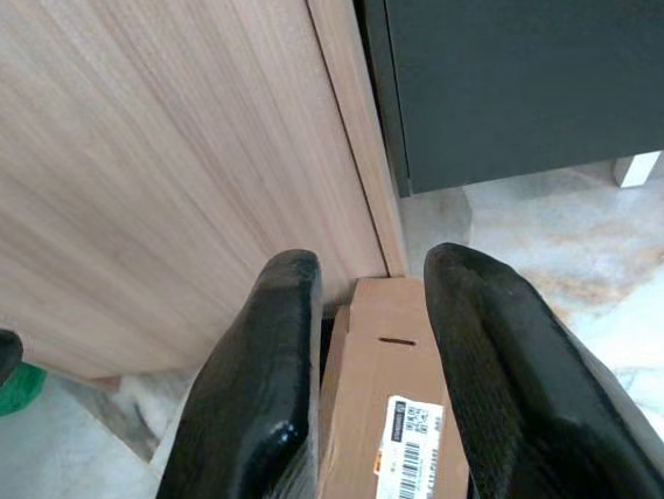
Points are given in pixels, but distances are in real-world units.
What's the as-the-crow-flies distance from the spot at pixel <33, 267> to the spot at pixel <22, 241>?
5.5 cm.

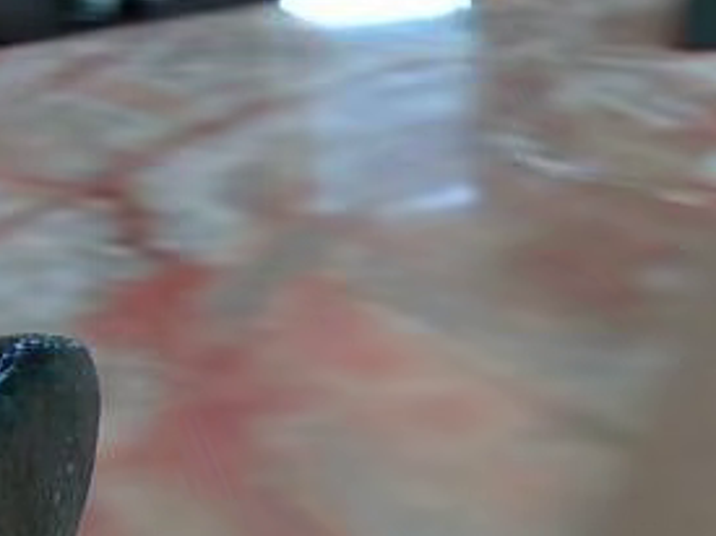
What's the as-the-crow-flies distance from the spot at pixel <170, 381> to the spot at pixel <660, 282>?
16.9 cm.

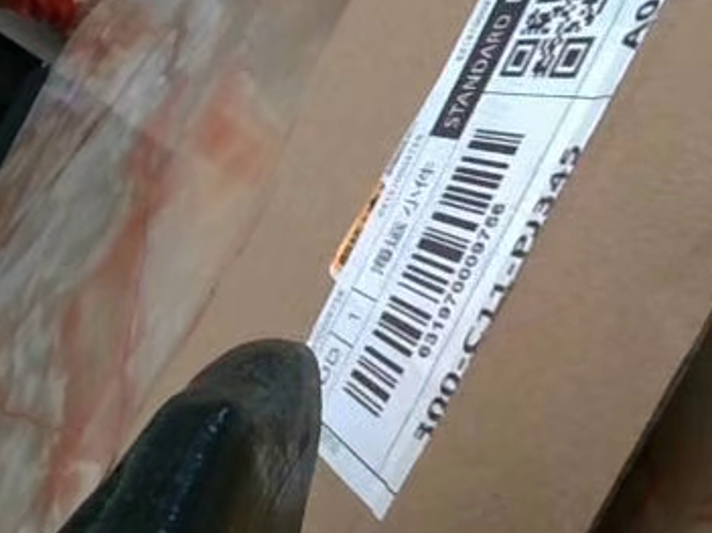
What's the as-the-crow-flies distance from the spot at pixel <376, 266> to the spot at pixel <293, 463>?
7.4 cm.

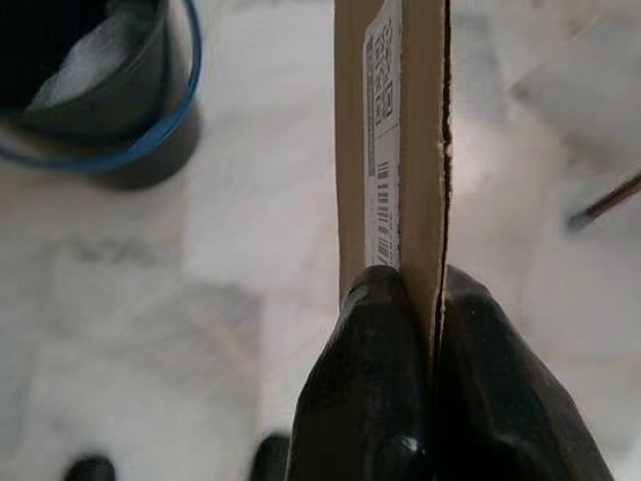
What's the as-the-crow-flies distance from the spot at pixel <503, 154> to the spot at pixel <113, 365>?
69.9 cm.

